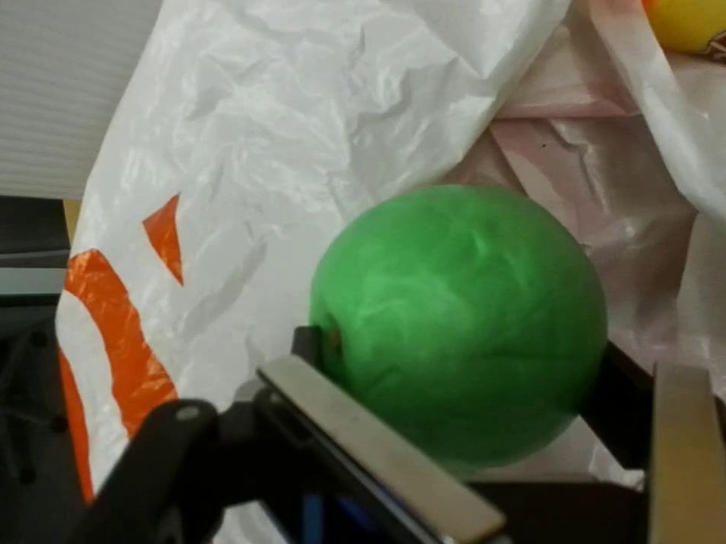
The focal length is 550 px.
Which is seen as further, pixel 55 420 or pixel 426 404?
pixel 55 420

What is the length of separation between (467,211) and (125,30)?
8.75 inches

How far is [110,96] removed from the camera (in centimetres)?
28.6

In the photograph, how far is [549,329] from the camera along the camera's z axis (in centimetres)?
12.4

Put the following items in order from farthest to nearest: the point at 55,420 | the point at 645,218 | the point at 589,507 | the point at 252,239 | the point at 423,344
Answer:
the point at 55,420 → the point at 645,218 → the point at 252,239 → the point at 423,344 → the point at 589,507

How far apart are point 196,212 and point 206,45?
0.188ft

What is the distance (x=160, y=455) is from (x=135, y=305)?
0.111 m

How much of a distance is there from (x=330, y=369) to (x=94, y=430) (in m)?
0.098

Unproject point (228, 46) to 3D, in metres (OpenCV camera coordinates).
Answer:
(-0.045, -0.075, 0.184)

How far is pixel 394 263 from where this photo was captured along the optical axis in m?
0.128

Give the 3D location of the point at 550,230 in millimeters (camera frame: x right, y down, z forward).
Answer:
(45, -10, 136)

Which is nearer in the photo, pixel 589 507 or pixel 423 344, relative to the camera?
pixel 589 507

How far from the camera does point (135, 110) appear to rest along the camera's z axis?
212 millimetres

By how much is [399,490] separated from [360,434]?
0.015m

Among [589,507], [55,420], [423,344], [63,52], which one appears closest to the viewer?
[589,507]

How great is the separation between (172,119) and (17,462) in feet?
8.862

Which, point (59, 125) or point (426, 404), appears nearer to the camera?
point (426, 404)

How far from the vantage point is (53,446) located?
2.255m

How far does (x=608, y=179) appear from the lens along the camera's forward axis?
216 mm

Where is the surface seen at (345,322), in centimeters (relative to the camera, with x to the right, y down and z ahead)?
(-0.4, 1.2, 13.0)

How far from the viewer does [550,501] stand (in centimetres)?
8.9

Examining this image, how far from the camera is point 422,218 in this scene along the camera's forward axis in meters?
0.134

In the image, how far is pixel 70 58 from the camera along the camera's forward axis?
0.864 feet
